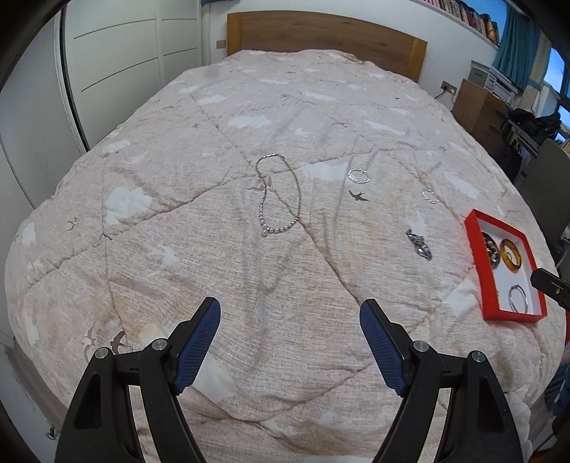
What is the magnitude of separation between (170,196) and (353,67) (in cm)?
133.7

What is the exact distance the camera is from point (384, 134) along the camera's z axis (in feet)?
1.608

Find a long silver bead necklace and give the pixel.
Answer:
(279, 197)

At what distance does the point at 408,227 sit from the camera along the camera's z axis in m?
0.299

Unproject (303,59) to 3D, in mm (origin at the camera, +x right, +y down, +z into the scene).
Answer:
(86, -1109, 980)

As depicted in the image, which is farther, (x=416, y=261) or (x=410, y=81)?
(x=410, y=81)

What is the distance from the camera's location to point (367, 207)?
30.9cm

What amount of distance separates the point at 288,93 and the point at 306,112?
198 millimetres

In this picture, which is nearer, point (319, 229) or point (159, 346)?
point (159, 346)

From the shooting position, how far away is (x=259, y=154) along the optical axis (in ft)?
1.215

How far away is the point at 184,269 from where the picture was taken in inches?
9.36

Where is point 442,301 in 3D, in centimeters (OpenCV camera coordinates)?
(20.0, 7.6, 22.9)

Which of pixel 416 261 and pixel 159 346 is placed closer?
pixel 159 346

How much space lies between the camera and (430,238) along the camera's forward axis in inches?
11.38

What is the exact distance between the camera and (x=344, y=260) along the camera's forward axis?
10.07 inches

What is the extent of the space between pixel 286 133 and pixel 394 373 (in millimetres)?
458

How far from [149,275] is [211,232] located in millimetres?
97

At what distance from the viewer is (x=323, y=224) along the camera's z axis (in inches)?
11.09
